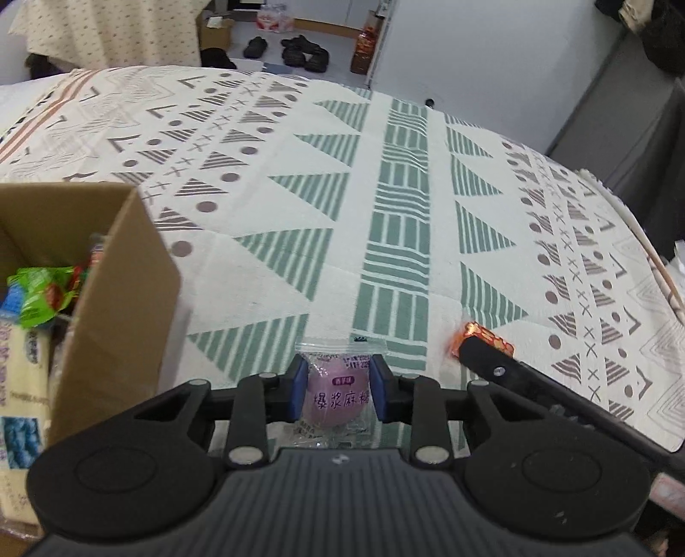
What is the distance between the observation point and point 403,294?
22.8cm

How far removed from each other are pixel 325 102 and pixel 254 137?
0.406 feet

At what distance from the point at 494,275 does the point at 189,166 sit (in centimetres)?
29.8

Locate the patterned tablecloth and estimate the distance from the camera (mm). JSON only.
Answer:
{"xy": [299, 193], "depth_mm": 265}

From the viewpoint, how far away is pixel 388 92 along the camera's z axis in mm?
1211

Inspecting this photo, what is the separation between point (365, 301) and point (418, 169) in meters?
0.179

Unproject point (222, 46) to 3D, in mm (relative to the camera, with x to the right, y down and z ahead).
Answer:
(-647, -1325, 1311)

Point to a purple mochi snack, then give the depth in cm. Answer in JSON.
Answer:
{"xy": [336, 396], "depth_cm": 13.3}

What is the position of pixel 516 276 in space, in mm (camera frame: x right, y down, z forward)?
(163, -9, 261)

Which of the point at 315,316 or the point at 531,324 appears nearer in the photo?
the point at 315,316

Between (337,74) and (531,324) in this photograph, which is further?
(337,74)

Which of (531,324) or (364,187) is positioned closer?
(531,324)

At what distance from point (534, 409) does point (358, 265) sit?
0.173 meters

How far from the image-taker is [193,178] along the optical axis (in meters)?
0.255

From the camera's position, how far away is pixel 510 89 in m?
1.029

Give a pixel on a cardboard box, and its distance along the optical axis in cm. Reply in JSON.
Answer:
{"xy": [116, 308], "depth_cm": 10.2}

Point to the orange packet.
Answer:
(481, 336)

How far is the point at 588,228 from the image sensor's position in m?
0.332

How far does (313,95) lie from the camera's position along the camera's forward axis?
0.369m

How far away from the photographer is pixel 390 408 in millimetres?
99

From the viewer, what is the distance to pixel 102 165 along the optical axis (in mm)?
246
